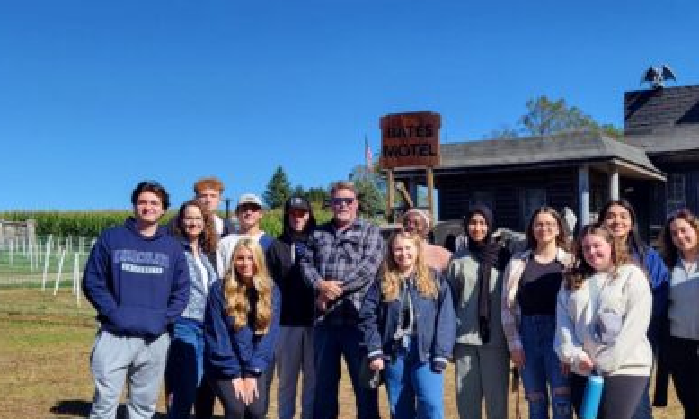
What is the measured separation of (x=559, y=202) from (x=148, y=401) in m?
16.3

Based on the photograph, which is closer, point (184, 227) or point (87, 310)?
point (184, 227)

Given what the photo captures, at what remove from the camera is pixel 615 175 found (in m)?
17.3

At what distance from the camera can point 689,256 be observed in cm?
413

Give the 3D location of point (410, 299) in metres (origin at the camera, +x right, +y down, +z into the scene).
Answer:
(0.38, 0.55, 4.47)

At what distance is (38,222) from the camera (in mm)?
55772

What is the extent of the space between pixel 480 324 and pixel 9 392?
5.39 metres

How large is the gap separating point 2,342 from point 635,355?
10.3 m

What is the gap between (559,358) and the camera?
3.90 meters

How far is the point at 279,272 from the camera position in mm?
5265

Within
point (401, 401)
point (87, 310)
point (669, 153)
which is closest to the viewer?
point (401, 401)

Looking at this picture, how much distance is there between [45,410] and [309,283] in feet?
10.8

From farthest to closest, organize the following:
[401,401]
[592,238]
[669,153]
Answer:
[669,153] > [401,401] > [592,238]

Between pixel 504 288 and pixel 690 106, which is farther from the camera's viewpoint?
pixel 690 106

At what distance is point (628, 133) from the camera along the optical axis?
2225cm

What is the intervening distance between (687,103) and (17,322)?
18777 millimetres

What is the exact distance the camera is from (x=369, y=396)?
5143mm

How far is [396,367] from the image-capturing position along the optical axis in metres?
4.55

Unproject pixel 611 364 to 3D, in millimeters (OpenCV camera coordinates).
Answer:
(1359, 801, 3675)

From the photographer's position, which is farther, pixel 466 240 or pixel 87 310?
pixel 87 310

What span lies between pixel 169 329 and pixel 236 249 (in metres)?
0.73

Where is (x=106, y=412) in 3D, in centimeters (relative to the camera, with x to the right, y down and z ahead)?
(-145, 123, 455)

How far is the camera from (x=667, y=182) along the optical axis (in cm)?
2018
